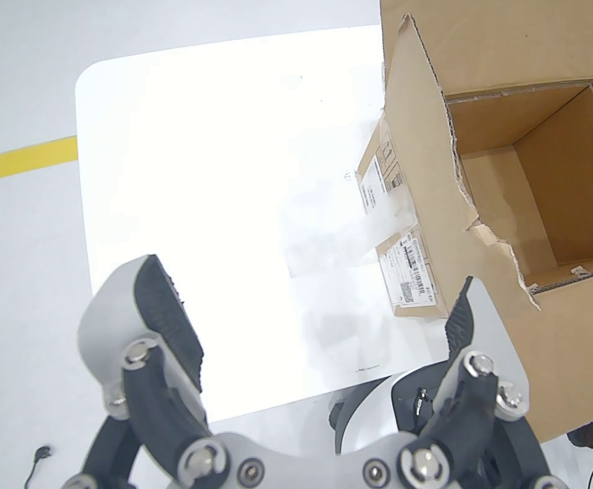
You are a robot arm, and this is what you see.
The distance from the camera to the box located at x=550, y=183 comes out to 437 millimetres.
Between the point at x=196, y=58 and the box located at x=550, y=183, the distance is 616 millimetres.
The range from the camera to the point at x=337, y=380 is 410 millimetres.
In camera coordinates, the point at x=311, y=130 has a depth of 499 millimetres.
The distance from the camera to the point at x=561, y=115 is 395 millimetres.
From the viewpoint of this photo, the point at x=396, y=370 is 416 millimetres away.
